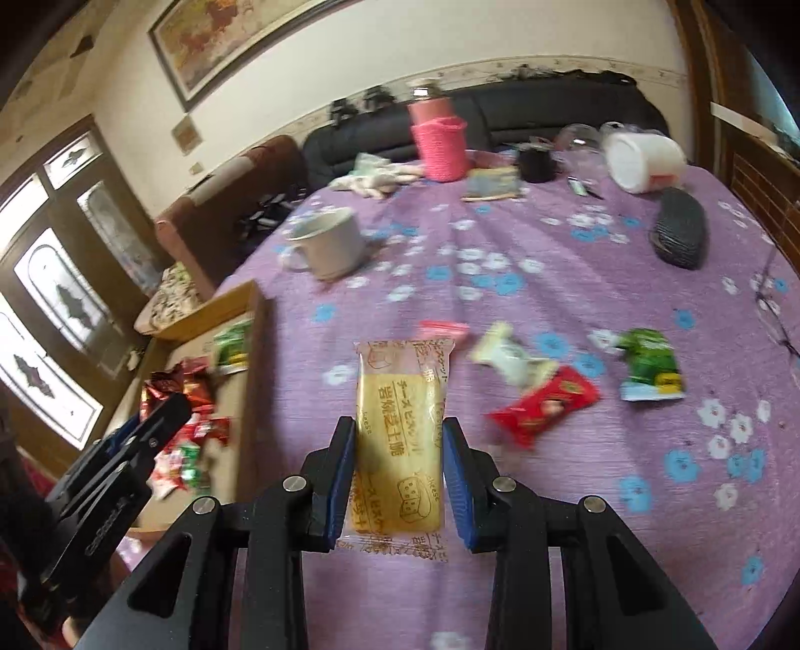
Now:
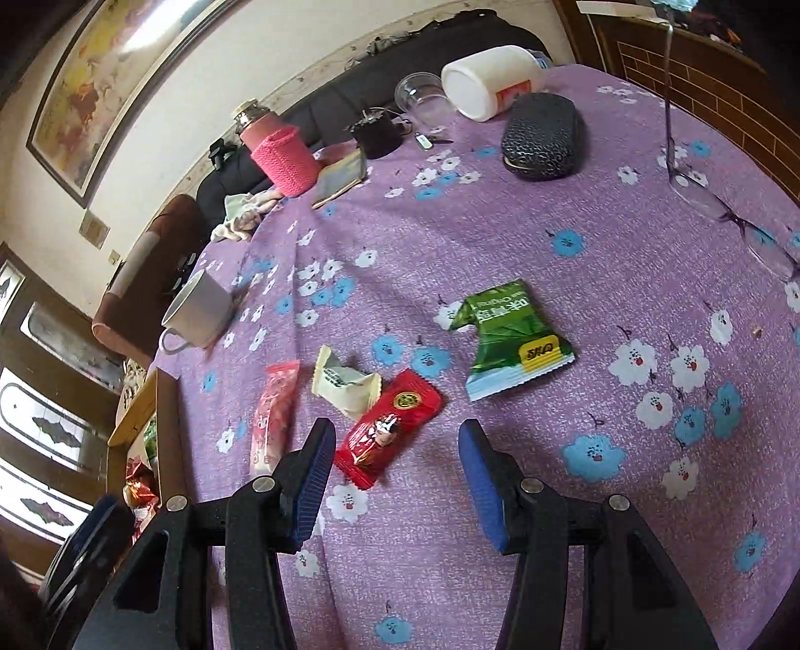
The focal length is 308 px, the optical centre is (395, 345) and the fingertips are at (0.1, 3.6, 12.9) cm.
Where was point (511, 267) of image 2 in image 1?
[646, 321]
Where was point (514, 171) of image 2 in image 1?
[656, 249]
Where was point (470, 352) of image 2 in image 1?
[617, 369]
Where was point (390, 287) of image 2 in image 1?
[551, 297]
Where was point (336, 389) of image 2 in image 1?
[514, 360]
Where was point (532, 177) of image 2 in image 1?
[667, 259]
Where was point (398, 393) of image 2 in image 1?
[562, 380]
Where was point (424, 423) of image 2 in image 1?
[580, 409]
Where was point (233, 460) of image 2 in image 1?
[345, 396]
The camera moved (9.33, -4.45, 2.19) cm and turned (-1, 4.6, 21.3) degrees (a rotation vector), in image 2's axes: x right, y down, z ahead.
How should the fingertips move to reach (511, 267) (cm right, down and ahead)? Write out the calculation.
Same point in image 1: (646, 321)
Lens distortion: too large to triangulate
Depth by eye ≈ 17.4 cm
Right of the camera ≈ 7.1 cm
Down from the camera ≈ -4.7 cm
Offset = (right, down, depth) - fingertips = (7.1, -4.7, 17.4) - (0.1, 3.6, 12.9) = (7.0, -8.3, 4.5) cm
Between the fingers? no
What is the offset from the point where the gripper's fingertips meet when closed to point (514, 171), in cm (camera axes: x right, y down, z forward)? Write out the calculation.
Same point in image 1: (656, 249)
Lens distortion: too large to triangulate
Depth by eye ≈ 20.1 cm
Right of the camera ≈ 9.4 cm
Down from the camera ≈ -13.7 cm
Offset = (right, down, depth) - fingertips = (9.4, -13.7, 20.1) - (0.1, 3.6, 12.9) = (9.3, -17.3, 7.2) cm
Between the fingers? no
